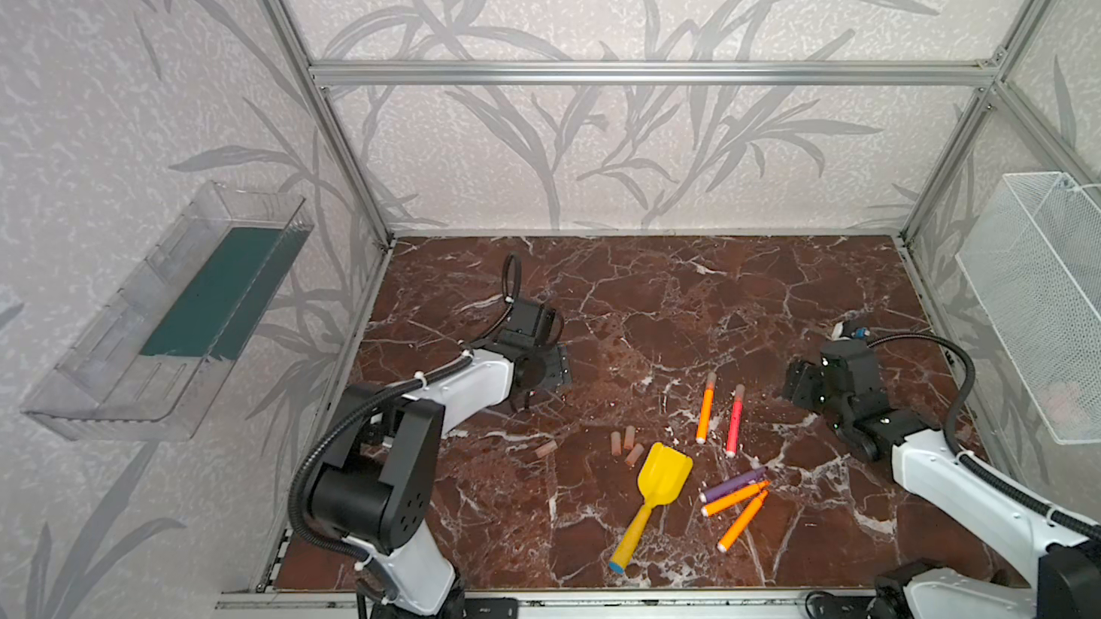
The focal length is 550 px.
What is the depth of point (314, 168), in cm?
102.5
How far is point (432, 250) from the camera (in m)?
1.221
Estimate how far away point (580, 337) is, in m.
1.067
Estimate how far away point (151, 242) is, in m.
0.671
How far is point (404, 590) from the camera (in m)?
0.587
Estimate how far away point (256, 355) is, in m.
0.866
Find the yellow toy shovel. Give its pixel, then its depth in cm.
(664, 475), 88.2 cm
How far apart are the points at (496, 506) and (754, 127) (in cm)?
82.4
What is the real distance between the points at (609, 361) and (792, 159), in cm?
56.1
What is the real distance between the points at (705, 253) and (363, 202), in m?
0.732
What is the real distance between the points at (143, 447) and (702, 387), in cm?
78.7
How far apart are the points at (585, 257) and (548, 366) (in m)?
0.368
